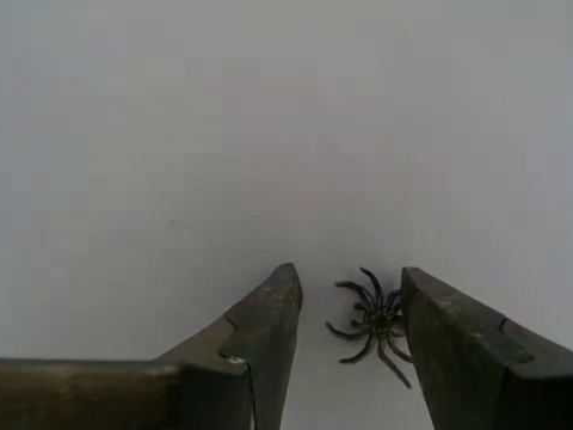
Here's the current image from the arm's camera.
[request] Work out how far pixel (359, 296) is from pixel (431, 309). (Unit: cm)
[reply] 3.3 cm
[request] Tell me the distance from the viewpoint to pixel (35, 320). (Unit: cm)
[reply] 10.1 cm
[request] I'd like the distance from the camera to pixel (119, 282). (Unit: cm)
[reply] 10.4 cm
